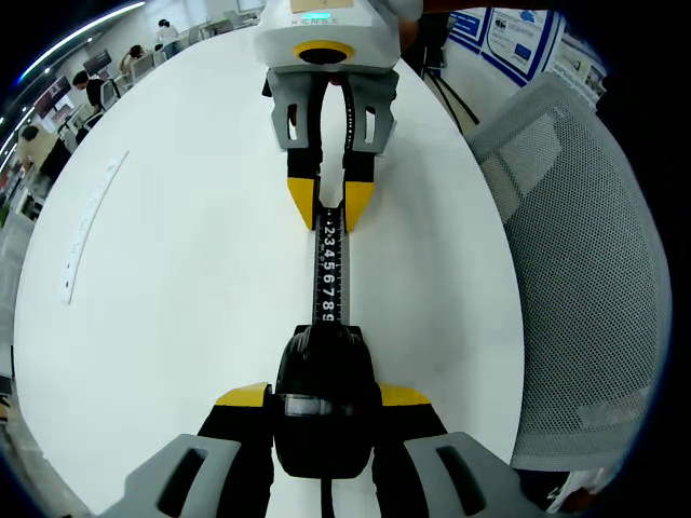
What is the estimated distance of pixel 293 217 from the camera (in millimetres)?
200

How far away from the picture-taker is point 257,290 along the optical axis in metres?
0.179

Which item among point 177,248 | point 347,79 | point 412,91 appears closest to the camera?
point 347,79

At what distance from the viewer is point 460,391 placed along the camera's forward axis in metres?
0.149

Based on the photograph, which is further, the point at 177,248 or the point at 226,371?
the point at 177,248

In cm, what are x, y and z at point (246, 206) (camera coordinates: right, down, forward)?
(-8.6, -6.5, 20.6)

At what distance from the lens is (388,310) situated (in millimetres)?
172

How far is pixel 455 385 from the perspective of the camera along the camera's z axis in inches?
5.94

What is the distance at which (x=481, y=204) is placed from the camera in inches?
8.08

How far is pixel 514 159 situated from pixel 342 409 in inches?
13.28

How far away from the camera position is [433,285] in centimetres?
17.8

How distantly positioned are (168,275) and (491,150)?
425 mm

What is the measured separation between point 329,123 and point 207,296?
0.803 feet

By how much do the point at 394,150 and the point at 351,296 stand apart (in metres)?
0.175

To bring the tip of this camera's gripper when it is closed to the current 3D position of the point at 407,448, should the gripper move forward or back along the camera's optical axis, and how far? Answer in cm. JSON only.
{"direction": "back", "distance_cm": 6.3}

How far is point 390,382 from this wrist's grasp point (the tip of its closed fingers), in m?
0.060

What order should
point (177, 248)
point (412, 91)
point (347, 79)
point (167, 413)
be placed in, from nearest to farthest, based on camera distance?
1. point (347, 79)
2. point (167, 413)
3. point (177, 248)
4. point (412, 91)

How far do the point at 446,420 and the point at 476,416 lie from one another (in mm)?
32

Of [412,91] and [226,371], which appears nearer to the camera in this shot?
[226,371]

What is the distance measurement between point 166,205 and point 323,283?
0.218 metres

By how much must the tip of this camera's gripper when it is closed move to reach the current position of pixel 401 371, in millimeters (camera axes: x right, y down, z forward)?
(47, 16, 41)

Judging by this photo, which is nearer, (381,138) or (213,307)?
(381,138)

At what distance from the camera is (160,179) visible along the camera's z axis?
9.07 inches

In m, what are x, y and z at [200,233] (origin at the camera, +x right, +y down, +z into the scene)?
(-0.134, -0.039, 0.198)

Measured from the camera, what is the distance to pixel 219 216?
0.667ft

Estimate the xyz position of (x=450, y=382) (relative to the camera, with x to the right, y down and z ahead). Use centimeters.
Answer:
(9.4, 8.8, 15.2)

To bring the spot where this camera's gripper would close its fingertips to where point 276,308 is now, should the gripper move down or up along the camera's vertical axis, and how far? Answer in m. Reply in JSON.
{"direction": "up", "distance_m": 0.031}
